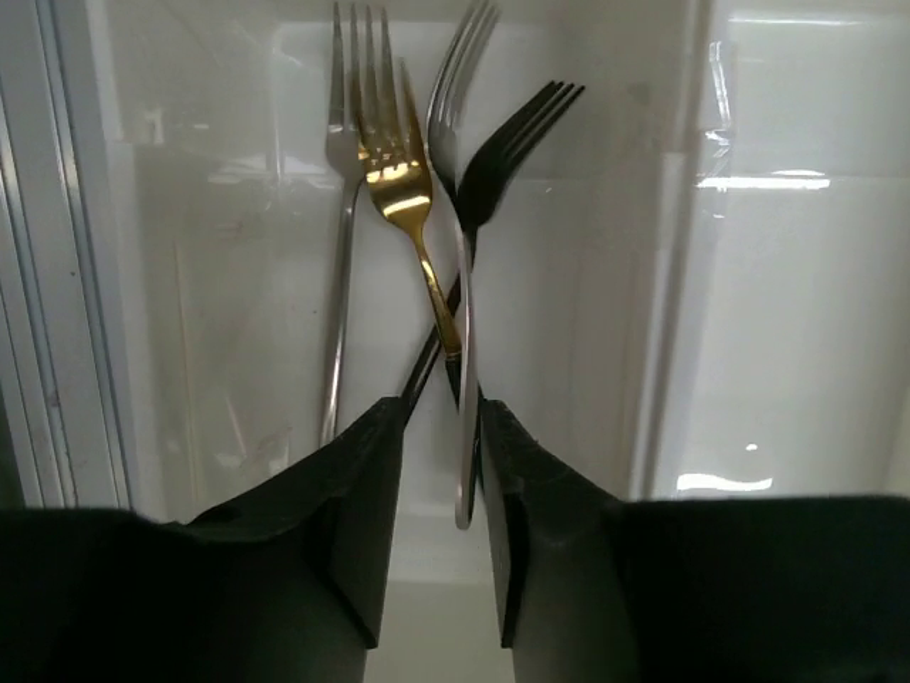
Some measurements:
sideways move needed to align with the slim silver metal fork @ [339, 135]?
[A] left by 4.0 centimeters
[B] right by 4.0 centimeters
A
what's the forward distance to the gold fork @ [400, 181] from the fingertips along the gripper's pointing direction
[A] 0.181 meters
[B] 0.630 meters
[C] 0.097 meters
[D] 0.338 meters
C
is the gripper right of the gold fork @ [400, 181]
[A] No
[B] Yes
B
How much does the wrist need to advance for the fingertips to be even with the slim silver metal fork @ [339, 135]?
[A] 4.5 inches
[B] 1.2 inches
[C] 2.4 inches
A
